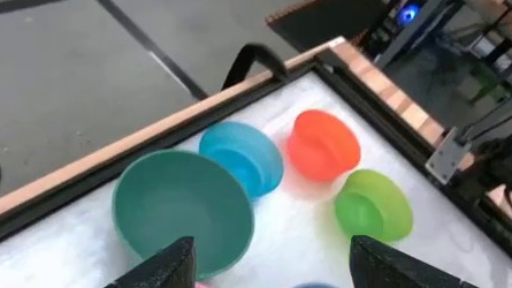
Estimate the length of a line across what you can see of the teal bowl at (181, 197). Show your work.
Physical size ≈ 15.1 cm
Edge pixels: (118, 187), (251, 236)
Apparent size = sqrt((251 - 118)^2 + (236 - 187)^2) = 142 px
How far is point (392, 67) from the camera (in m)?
2.575
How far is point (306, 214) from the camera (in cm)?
55.1
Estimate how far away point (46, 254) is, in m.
0.388
